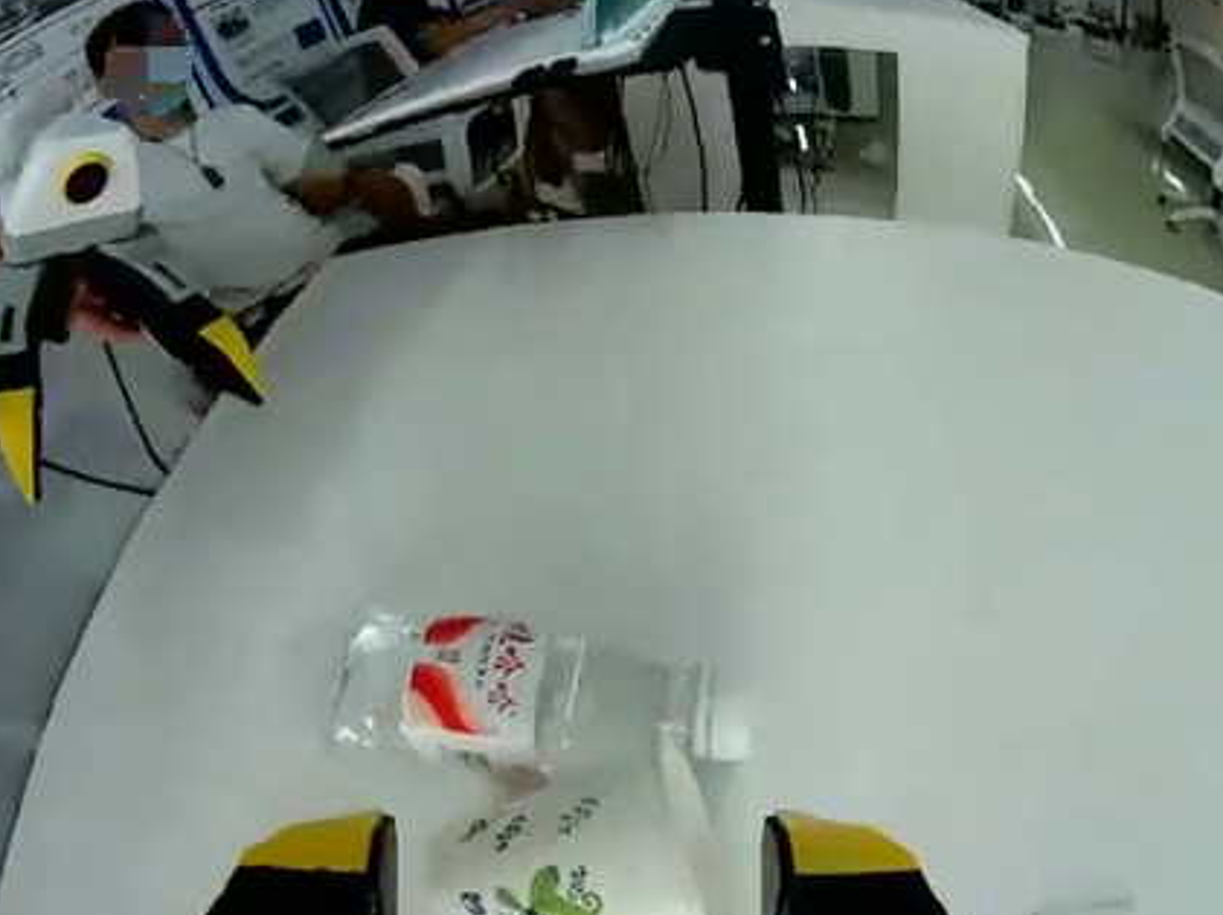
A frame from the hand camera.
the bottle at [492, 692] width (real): 1.7 in
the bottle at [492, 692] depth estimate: 7.5 in
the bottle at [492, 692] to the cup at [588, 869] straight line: 2.6 in
